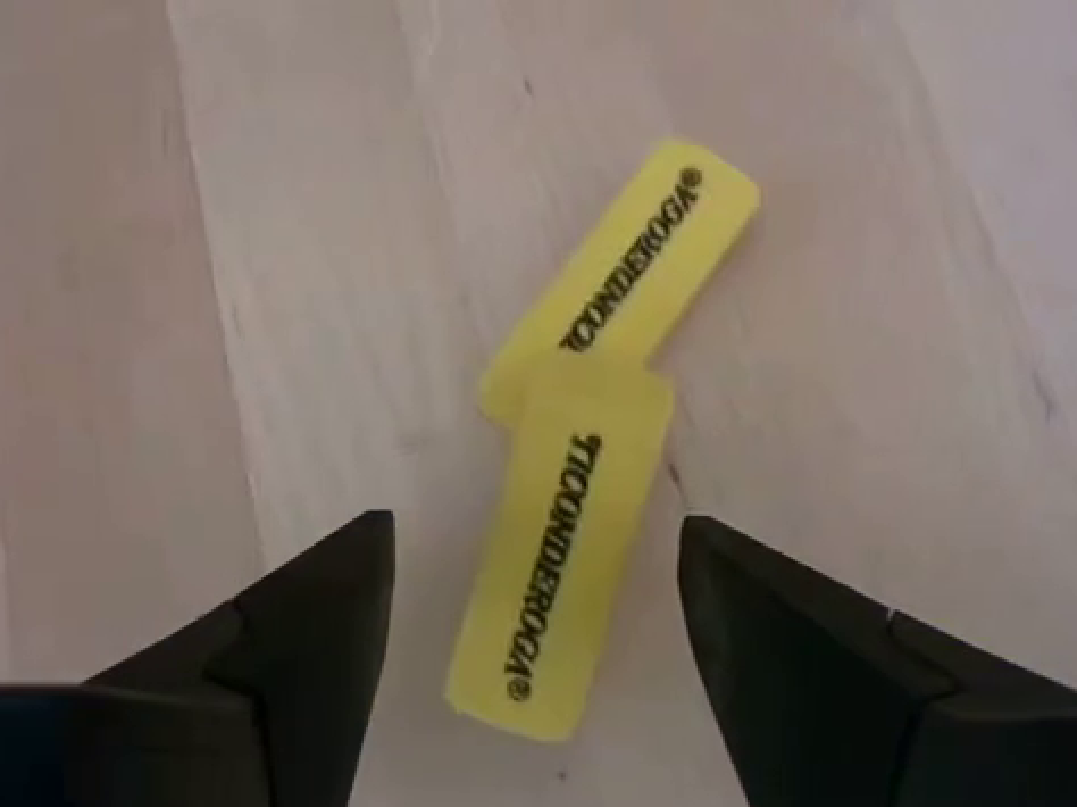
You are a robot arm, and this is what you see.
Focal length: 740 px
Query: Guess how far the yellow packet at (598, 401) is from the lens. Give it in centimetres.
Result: Around 11.8 cm.
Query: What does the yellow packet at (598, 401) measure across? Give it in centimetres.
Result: 2.1 cm or so.
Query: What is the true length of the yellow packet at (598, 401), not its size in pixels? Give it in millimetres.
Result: Maybe 60 mm.
